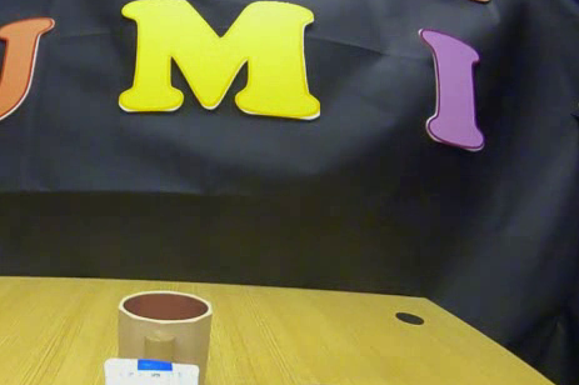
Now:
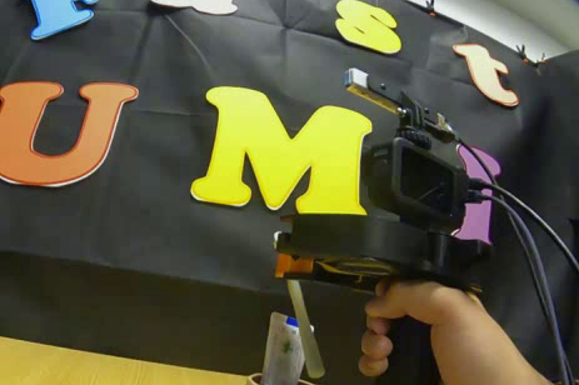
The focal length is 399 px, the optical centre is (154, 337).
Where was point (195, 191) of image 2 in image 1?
[124, 104]
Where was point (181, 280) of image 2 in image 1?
[122, 195]
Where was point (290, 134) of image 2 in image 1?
[219, 33]
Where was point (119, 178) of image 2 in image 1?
[45, 105]
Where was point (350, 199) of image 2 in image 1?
[297, 88]
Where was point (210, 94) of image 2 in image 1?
[127, 9]
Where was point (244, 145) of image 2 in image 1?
[169, 50]
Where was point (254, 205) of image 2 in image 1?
[188, 107]
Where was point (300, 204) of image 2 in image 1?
[240, 99]
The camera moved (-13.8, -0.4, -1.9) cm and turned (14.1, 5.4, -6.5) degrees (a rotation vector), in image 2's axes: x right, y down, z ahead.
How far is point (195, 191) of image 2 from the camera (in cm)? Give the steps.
Same point in image 1: (124, 104)
Lens distortion: too large to triangulate
Depth by eye ≈ 65.4 cm
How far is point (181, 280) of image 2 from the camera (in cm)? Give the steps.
Same point in image 1: (122, 195)
Lens distortion: too large to triangulate
Depth by eye ≈ 67.2 cm
